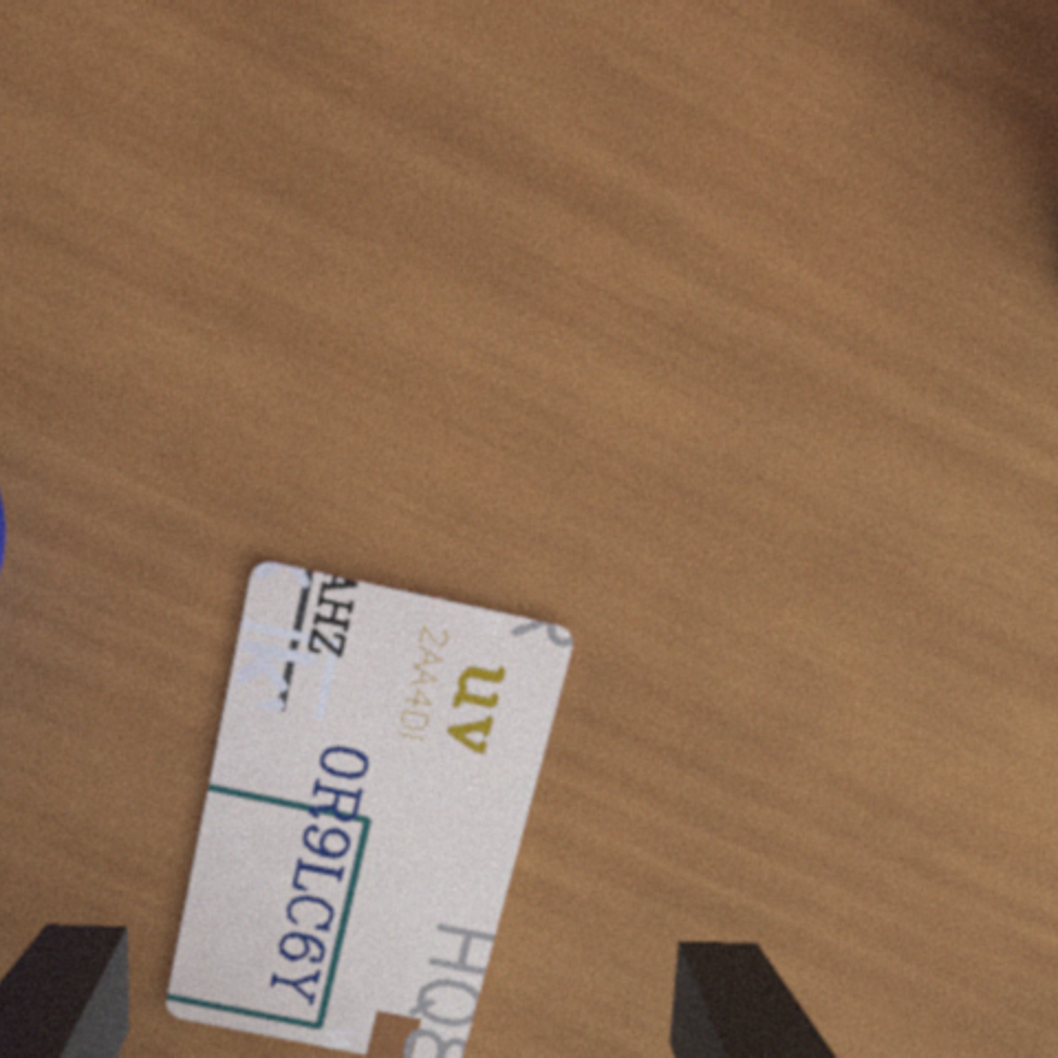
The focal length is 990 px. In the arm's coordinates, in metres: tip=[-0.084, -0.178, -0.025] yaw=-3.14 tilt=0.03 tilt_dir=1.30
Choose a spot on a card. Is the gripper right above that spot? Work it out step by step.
Card: at (362, 814)
Where the gripper would land: (411, 792)
Gap right in the image ≈ -0.008 m
Gap up in the image ≈ -0.005 m
Image right, in the arm's axes = (cos(yaw), sin(yaw)) = (cos(-3.14), sin(-3.14)) = (-1.000, -0.002)
Image up, in the arm's axes = (-sin(yaw), cos(yaw)) = (0.002, -1.000)
Move = gap right · image right + gap up · image up = -0.008 · (-1.000, -0.002) + (-0.005) · (0.002, -1.000) = (0.008, 0.005) m
New position = tip + move = (-0.084, -0.178) + (0.008, 0.005) = (-0.076, -0.173) m
Length of the move = √(0.008² + 0.005²) = 0.009 m
Lined up (within 0.02 m)? 0.009 < 0.02, so yes
